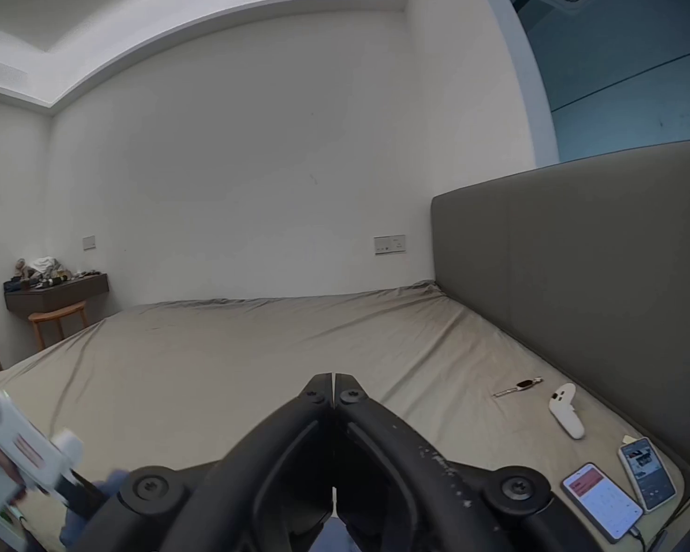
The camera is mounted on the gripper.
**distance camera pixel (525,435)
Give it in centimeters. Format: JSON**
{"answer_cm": 36.1}

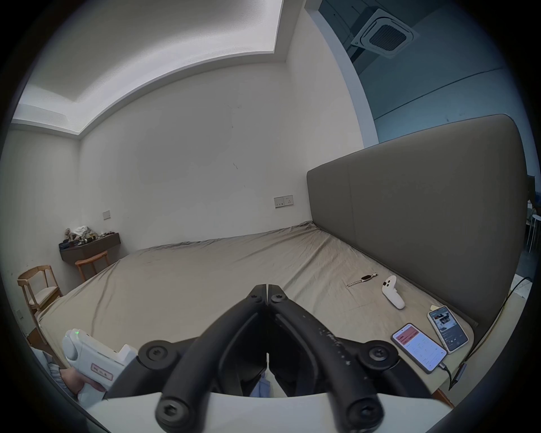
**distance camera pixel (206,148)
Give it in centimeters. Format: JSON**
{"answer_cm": 134.8}

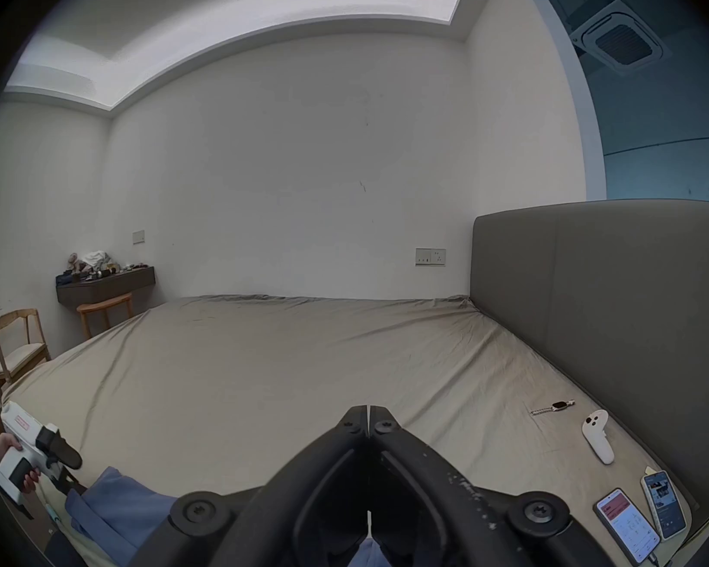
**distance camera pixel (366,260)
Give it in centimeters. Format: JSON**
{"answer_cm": 140.0}

